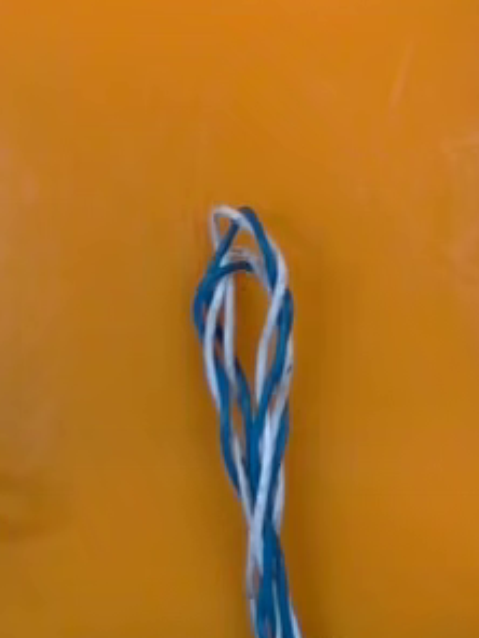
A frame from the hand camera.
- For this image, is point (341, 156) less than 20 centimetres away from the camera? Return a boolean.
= True
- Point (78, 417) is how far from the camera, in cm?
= 10.6
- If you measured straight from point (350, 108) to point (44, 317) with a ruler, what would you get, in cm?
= 4.6
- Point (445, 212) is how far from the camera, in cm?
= 10.4
